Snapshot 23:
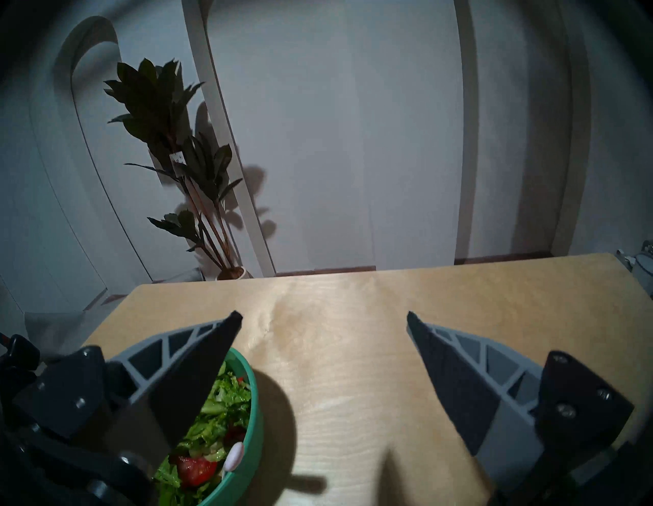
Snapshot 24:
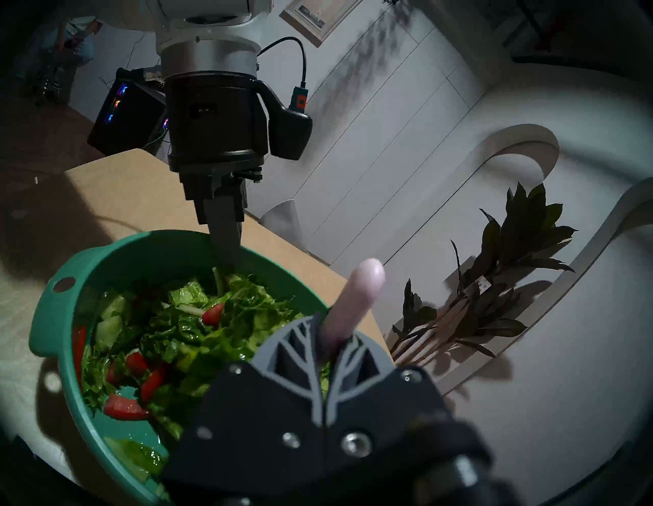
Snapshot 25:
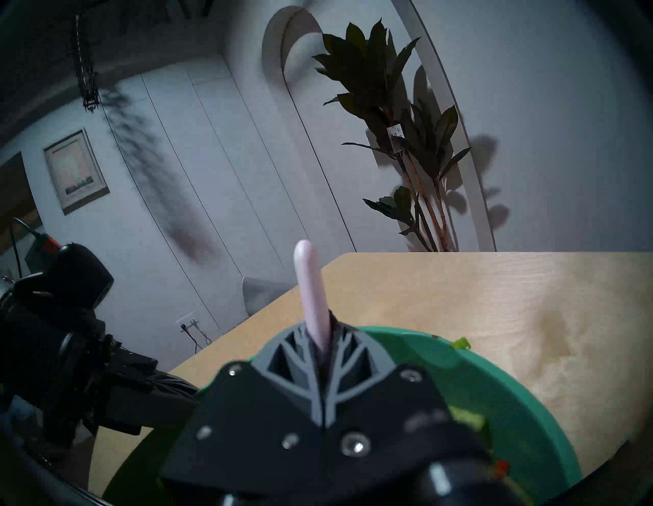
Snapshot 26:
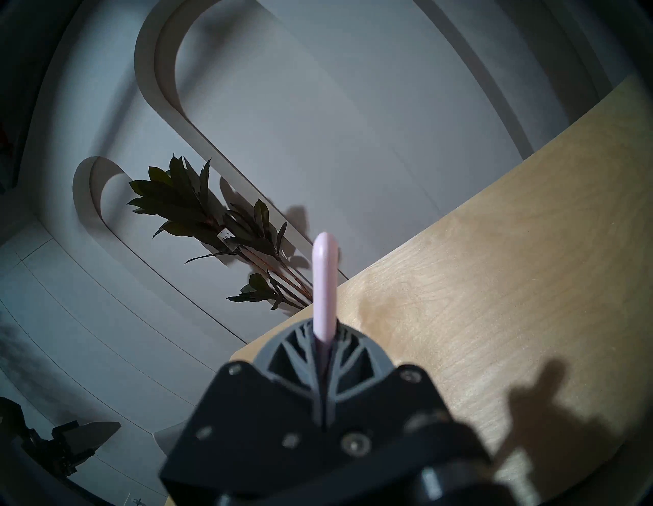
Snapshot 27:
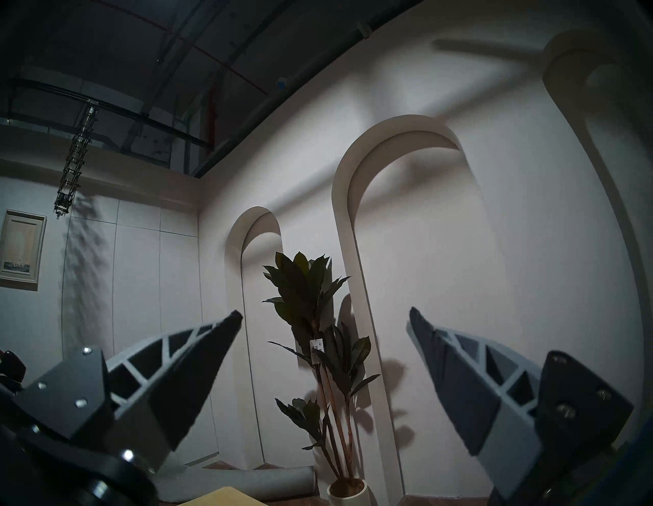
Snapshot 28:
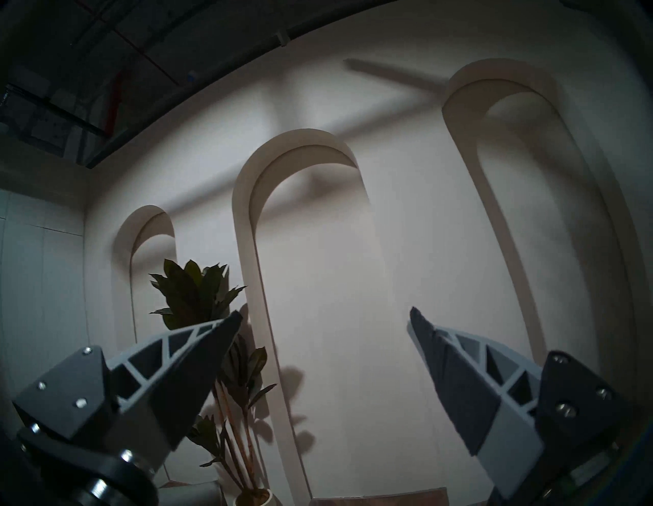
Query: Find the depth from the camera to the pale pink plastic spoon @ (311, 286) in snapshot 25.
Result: Approx. 9.3 cm.
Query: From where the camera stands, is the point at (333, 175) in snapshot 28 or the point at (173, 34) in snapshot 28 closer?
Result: The point at (333, 175) in snapshot 28.
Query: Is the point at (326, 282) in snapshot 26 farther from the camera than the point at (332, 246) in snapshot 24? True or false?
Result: False.
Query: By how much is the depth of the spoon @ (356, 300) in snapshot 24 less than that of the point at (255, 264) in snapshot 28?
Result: 147.6 cm.
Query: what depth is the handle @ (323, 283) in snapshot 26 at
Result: Approx. 9.7 cm.
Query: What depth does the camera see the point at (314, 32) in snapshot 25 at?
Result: Approx. 155.0 cm.
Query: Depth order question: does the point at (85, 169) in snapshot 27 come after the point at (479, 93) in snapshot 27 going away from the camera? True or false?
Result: True.
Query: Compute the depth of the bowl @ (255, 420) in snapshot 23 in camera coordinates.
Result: Approx. 22.3 cm.
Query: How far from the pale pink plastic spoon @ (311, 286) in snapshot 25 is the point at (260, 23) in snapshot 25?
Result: Approx. 236.8 cm.
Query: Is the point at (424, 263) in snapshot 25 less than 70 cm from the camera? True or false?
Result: True.
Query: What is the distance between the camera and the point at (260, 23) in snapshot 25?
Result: Approx. 160.1 cm.
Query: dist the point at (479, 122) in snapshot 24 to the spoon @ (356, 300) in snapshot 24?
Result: Approx. 265.0 cm.
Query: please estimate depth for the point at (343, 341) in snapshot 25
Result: Approx. 9.5 cm.
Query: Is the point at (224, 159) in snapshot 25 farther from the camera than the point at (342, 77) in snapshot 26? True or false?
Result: True.
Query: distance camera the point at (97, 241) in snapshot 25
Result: Approx. 165.5 cm.
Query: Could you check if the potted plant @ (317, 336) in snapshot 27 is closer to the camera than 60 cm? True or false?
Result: False.
